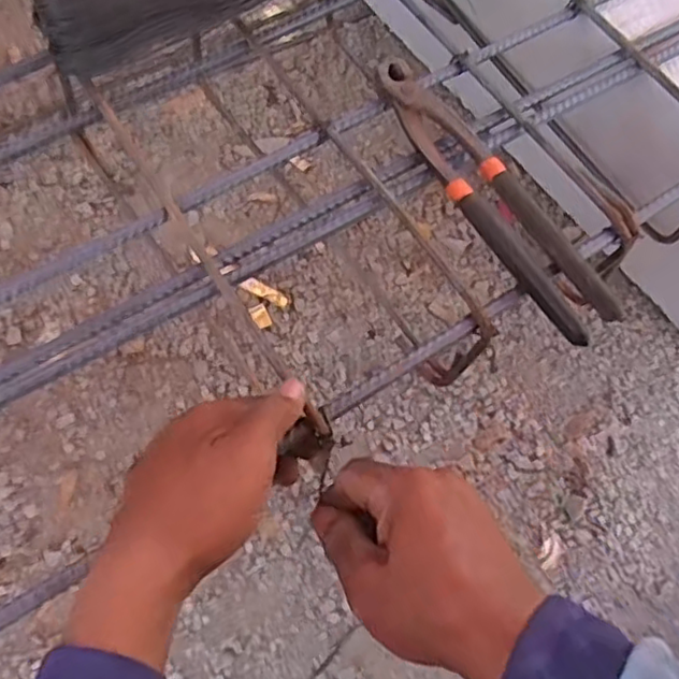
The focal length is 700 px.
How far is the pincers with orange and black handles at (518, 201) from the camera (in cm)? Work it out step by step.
Edge pixels: (388, 61), (605, 320)
Real size ≈ 21.7 cm
Size in pixels = √((605 - 388)² + (320 - 61)²) = 338 px
Depth = focal length · real size / size in pixels = 700 · 21.7 / 338 = 44.9 cm
